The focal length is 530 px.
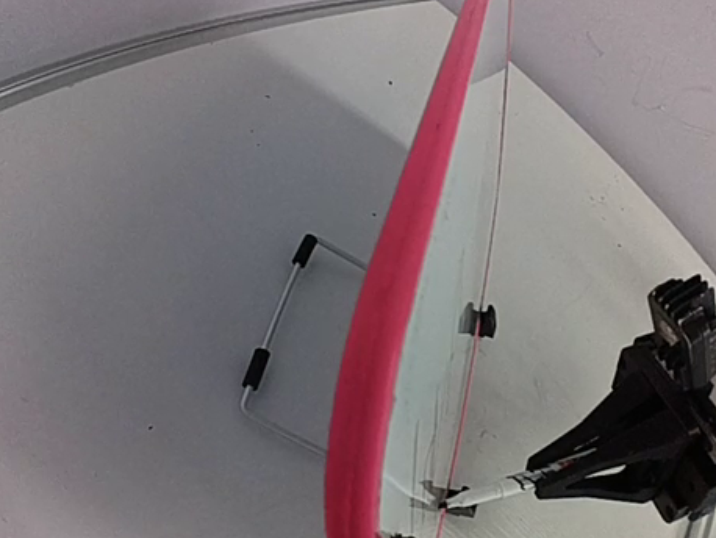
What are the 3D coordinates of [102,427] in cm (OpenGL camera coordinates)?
(-15.2, -9.2, -28.1)

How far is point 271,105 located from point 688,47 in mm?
607

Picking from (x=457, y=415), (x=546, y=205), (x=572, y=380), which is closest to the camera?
(x=457, y=415)

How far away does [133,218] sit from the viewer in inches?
14.44

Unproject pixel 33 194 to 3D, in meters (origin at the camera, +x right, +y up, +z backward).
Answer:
(-0.239, 0.056, -0.341)

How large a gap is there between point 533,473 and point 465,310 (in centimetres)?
20.9

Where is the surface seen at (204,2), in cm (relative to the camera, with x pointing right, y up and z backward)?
(-17.4, 29.8, -53.0)

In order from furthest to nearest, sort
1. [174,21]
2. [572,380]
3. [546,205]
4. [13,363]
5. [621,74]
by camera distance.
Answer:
[621,74] > [546,205] > [174,21] > [572,380] > [13,363]

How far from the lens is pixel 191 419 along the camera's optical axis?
0.307 metres

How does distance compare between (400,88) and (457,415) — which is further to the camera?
(400,88)

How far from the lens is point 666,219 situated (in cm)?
73.2

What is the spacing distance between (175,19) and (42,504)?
487 mm

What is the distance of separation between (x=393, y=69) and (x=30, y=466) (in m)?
0.562

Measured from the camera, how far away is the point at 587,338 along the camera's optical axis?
498mm

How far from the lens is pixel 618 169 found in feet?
2.438

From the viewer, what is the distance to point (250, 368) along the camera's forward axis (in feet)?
1.109

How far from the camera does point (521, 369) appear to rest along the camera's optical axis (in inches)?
17.22

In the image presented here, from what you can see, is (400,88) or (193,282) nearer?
(193,282)

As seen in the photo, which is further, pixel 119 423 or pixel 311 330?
pixel 311 330

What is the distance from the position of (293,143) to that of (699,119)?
0.614 meters

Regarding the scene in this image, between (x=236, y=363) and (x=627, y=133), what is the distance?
0.709m

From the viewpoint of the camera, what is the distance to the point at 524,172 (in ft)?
2.007

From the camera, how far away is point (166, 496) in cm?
27.6
